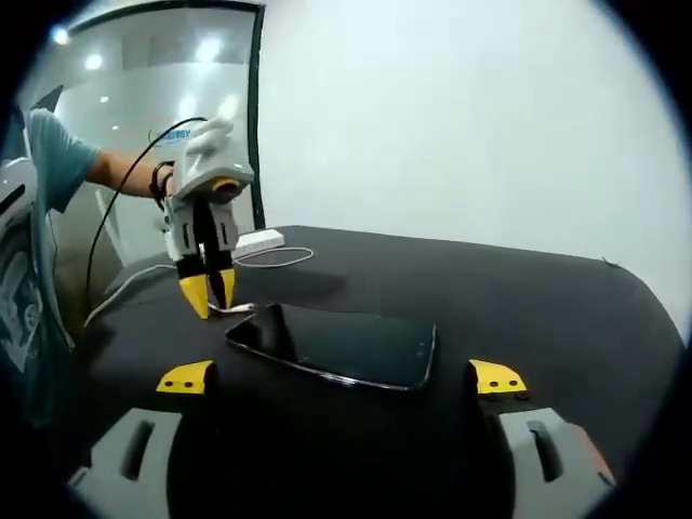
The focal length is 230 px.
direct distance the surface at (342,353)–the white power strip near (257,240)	42.3 centimetres
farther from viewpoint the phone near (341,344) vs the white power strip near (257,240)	the white power strip
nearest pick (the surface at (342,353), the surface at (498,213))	the surface at (342,353)
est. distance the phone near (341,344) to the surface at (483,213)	41.6 centimetres
